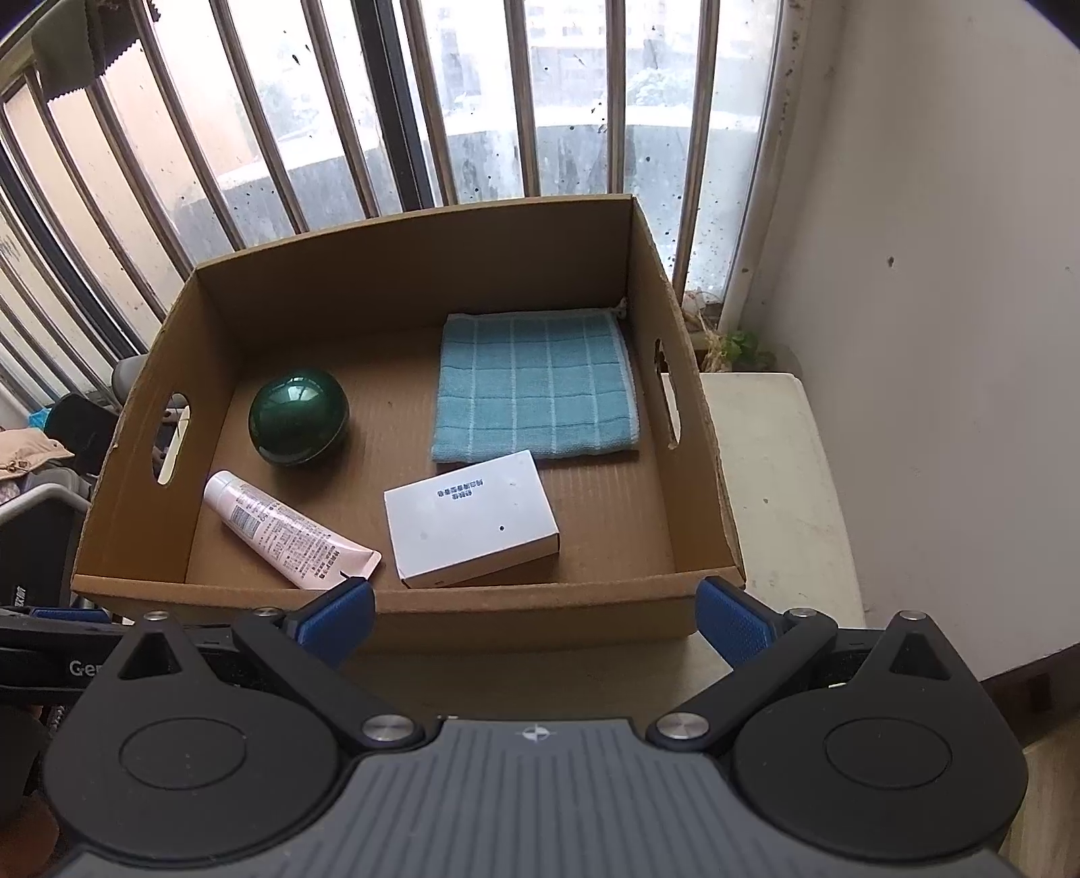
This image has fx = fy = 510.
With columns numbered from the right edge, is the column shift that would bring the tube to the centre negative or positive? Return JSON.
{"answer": "negative"}
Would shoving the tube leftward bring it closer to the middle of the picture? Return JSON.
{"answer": "no"}
